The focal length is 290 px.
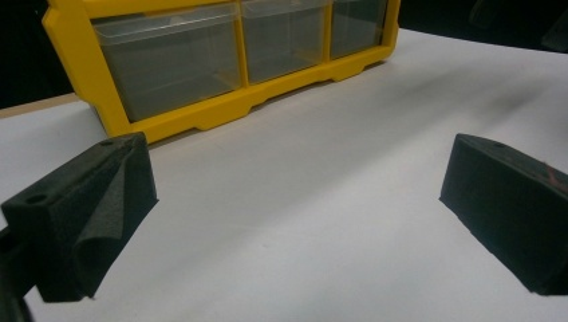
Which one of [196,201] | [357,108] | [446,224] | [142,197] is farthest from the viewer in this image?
[357,108]

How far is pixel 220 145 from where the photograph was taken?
26.9 cm

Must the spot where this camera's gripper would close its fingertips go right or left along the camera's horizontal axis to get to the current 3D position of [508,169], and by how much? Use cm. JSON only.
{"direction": "right", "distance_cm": 4.8}

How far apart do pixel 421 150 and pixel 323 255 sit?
14.5 cm

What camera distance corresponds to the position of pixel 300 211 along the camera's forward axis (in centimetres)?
19.9

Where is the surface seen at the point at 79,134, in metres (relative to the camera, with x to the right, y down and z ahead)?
(-0.206, -0.027, 0.290)

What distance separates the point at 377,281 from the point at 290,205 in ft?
0.243

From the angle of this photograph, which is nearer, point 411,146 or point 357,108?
point 411,146

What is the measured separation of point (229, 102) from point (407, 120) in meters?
0.184

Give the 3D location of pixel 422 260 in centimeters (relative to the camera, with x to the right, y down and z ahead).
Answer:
(7.9, 5.7, 16.5)

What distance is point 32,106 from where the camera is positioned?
1.146ft

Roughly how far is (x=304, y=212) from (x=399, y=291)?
7.4 centimetres

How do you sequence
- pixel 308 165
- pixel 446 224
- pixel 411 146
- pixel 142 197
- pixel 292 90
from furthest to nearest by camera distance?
pixel 292 90 > pixel 411 146 > pixel 308 165 > pixel 446 224 > pixel 142 197

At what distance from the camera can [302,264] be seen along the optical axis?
0.541 ft

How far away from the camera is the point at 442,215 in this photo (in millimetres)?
192

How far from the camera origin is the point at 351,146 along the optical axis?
0.263 meters

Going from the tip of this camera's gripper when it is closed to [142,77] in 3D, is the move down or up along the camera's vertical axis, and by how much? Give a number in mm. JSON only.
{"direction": "up", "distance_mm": 64}

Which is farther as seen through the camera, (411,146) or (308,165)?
(411,146)

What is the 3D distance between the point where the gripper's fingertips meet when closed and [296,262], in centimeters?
8.6

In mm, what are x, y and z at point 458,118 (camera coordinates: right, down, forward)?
(181, -44, 300)

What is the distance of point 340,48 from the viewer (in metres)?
0.378

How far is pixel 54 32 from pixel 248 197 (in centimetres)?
16.5

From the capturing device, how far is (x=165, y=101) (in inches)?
10.22

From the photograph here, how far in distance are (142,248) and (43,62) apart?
126.4cm

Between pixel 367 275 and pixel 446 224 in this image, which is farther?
pixel 446 224

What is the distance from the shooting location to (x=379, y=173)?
23.0cm

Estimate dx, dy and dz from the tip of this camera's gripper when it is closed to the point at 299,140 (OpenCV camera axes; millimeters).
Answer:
(10, -15, 165)
